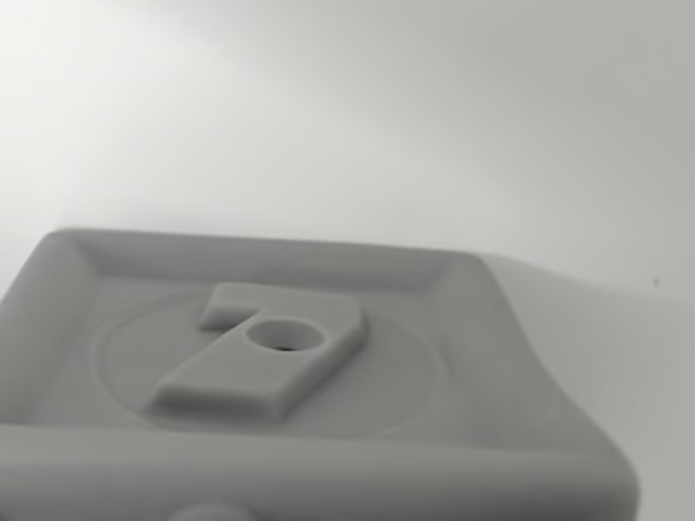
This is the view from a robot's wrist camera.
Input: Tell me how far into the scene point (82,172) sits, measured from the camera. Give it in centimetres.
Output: Roughly 10.9 cm.
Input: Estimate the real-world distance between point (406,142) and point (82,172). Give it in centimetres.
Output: Roughly 4.0 cm.
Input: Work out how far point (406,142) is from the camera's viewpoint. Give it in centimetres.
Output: Roughly 11.1 cm.
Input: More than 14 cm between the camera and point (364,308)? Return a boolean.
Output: False
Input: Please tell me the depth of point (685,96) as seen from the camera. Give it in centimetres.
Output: Roughly 11.2 cm.
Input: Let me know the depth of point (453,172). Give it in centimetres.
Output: Roughly 11.3 cm.
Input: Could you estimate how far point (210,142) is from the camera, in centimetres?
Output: Roughly 11.0 cm.
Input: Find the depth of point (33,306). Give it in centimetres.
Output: Roughly 9.4 cm.
